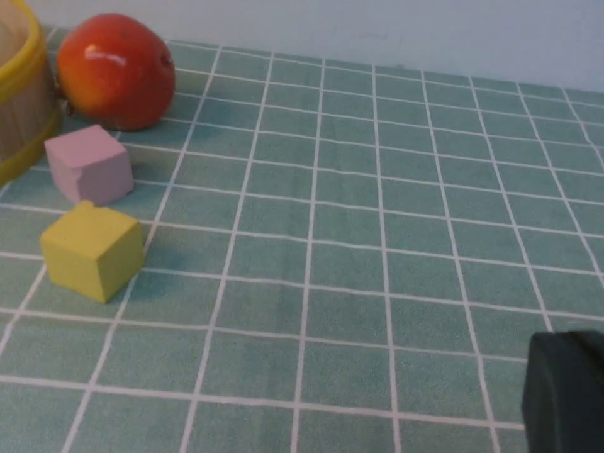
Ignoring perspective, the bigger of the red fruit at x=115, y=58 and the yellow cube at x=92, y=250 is the red fruit.
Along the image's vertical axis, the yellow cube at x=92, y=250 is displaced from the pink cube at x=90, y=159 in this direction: down.
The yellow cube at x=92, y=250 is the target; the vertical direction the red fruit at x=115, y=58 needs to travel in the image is down.
